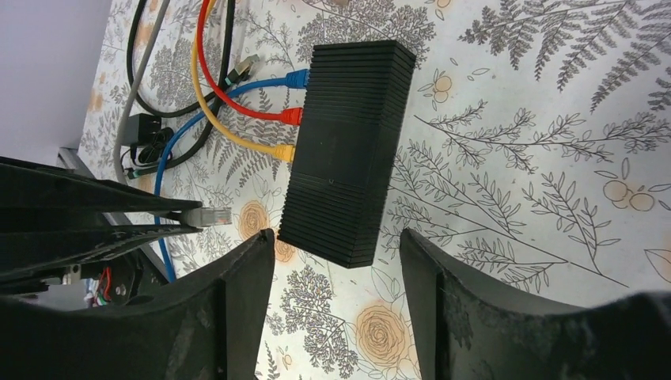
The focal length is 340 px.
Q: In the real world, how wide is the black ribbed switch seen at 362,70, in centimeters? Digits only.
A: 6.8
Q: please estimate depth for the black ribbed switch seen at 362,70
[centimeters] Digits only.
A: 21.1
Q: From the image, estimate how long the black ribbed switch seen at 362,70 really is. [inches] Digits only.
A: 5.4
